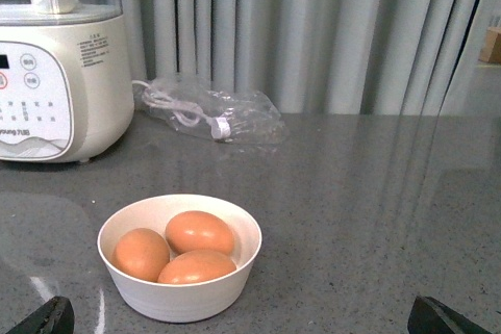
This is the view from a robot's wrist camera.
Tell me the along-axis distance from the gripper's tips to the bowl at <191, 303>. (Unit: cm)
Estimated 12.9 centimeters.
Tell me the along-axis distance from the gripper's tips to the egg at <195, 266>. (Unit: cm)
Estimated 14.5 centimeters.
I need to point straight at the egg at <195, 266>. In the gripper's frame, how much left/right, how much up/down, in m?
In the gripper frame, pointing the fingers straight at the egg at <195, 266> calls for a shift of 0.011 meters left and 0.098 meters down.
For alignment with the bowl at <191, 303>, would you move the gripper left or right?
Left!
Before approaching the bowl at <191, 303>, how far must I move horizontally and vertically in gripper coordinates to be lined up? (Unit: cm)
Move the gripper 1.4 centimeters left and 11.4 centimeters down.
